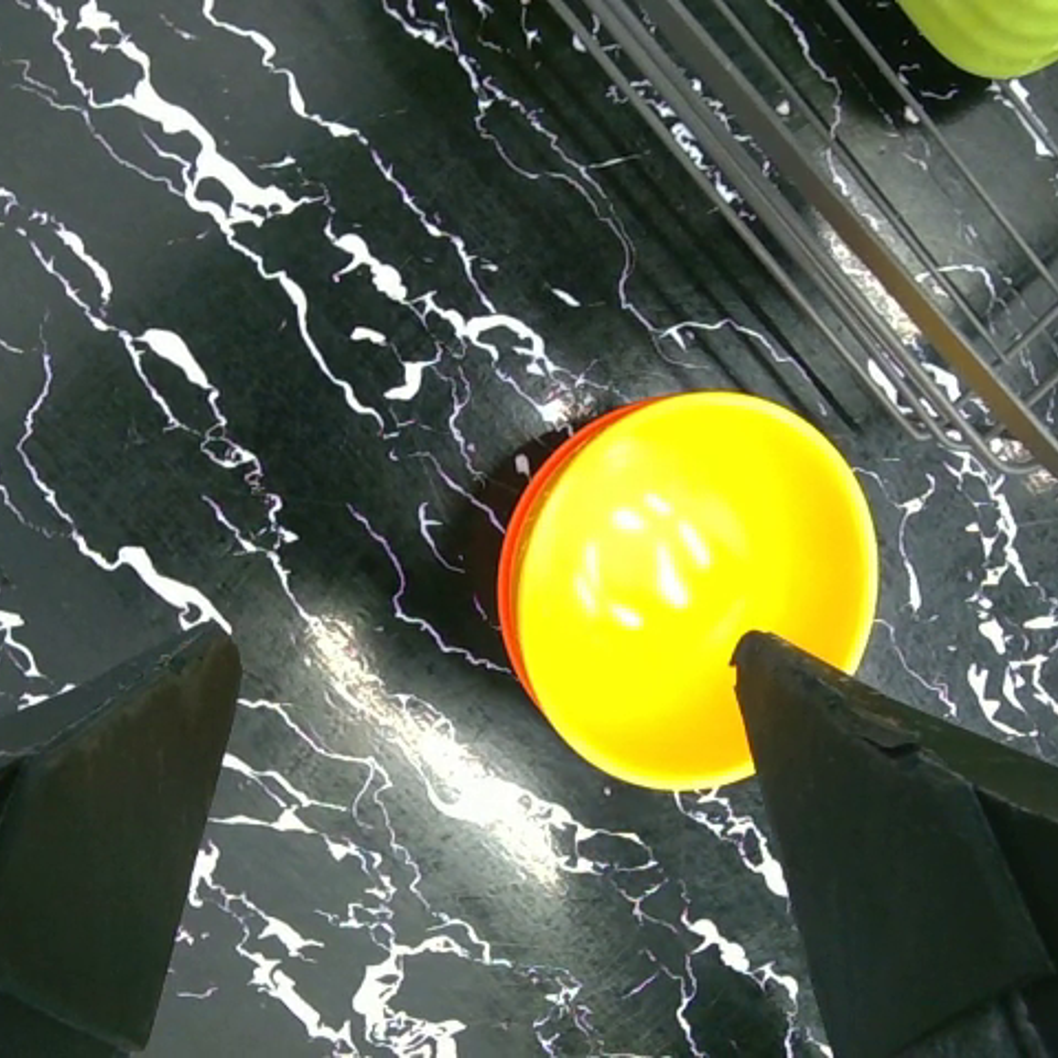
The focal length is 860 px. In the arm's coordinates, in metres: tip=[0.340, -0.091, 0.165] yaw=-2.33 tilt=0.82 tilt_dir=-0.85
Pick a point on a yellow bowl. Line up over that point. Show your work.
Yellow bowl: at (706, 523)
Where the gripper would land: (451, 571)
Error right in the picture ≈ 0.078 m
Error up in the picture ≈ 0.019 m
Picture right, in the arm's axes = (cos(yaw), sin(yaw)) = (cos(-2.33), sin(-2.33)) = (-0.688, -0.725)
Picture up, in the arm's axes = (-sin(yaw), cos(yaw)) = (0.725, -0.688)
Move = error right · picture right + error up · picture up = 0.078 · (-0.688, -0.725) + 0.019 · (0.725, -0.688) = (-0.040, -0.070) m
New position = tip + move = (0.340, -0.091) + (-0.040, -0.070) = (0.300, -0.161) m
Distance to move = √((-0.040)² + (-0.070)²) = 0.081 m
Already lined up (within 0.02 m)? 0.081 ≥ 0.02, so no
